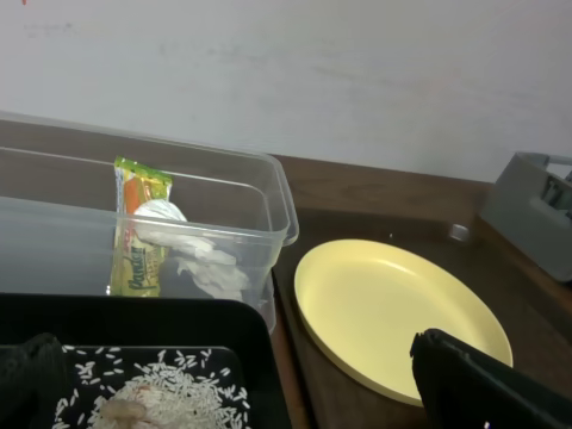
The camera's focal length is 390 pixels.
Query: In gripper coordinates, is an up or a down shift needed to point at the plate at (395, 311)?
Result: down
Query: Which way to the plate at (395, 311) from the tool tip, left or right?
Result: right
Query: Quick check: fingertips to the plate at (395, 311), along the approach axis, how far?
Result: 0.208 meters
